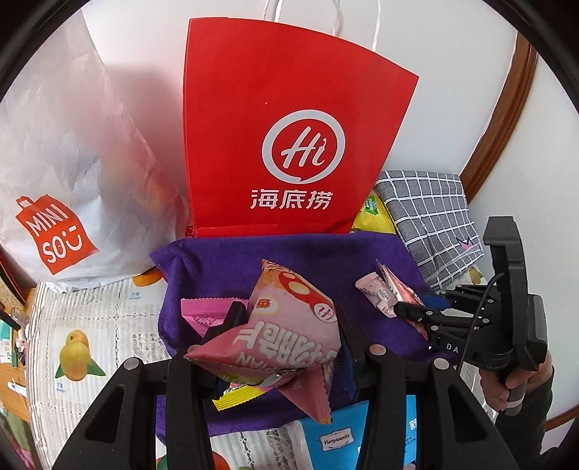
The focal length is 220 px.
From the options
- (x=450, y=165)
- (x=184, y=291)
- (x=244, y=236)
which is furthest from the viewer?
(x=450, y=165)

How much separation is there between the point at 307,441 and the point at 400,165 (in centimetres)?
47.8

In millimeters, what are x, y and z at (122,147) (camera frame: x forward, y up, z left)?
(143, 92, 144)

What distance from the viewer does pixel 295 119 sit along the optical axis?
171 mm

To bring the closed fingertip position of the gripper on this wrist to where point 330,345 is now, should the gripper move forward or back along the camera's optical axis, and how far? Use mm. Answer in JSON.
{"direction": "back", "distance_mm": 50}

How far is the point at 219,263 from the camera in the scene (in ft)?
0.869

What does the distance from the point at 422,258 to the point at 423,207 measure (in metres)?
0.132

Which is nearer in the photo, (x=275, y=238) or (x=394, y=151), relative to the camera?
(x=275, y=238)

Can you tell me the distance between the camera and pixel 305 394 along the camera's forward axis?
78mm

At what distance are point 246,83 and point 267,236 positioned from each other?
0.182 metres

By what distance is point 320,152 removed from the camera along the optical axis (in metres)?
0.205

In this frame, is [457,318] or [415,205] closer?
[457,318]

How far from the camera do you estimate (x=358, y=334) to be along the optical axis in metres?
0.084

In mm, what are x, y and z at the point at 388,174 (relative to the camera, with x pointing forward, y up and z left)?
(359, 141, -189)

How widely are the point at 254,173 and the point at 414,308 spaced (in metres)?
0.214

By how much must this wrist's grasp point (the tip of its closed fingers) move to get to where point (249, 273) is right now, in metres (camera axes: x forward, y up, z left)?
(0.143, 0.007, 0.043)

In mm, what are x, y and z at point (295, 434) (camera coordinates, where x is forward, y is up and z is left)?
(143, -157, -9)

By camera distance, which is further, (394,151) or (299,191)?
(394,151)

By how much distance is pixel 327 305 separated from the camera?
0.095m

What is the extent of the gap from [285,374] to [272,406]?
0.132 meters

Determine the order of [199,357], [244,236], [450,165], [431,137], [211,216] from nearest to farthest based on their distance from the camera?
[199,357] < [211,216] < [244,236] < [431,137] < [450,165]

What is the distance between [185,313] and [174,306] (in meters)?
0.036

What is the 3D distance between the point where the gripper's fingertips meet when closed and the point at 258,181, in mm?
140

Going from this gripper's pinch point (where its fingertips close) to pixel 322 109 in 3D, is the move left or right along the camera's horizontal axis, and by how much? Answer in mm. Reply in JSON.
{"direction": "right", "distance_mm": 34}

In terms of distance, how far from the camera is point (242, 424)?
5.49 inches

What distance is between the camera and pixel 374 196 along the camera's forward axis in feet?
1.211

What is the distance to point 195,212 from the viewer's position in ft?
0.749
